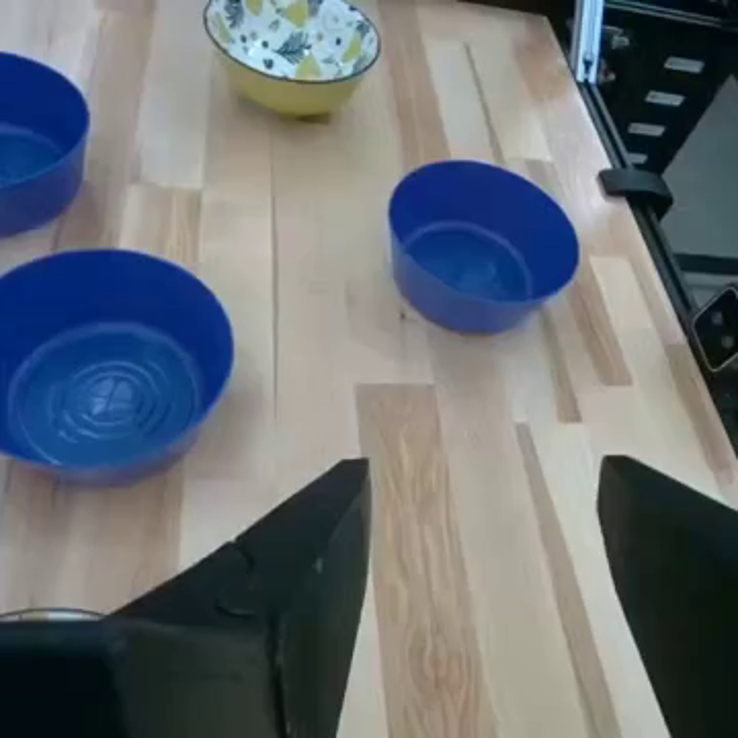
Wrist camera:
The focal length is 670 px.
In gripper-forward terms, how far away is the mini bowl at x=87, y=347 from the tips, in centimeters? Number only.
22.8
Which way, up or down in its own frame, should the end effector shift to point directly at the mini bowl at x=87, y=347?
down
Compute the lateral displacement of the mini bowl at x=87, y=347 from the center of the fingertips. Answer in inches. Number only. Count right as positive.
-7.4
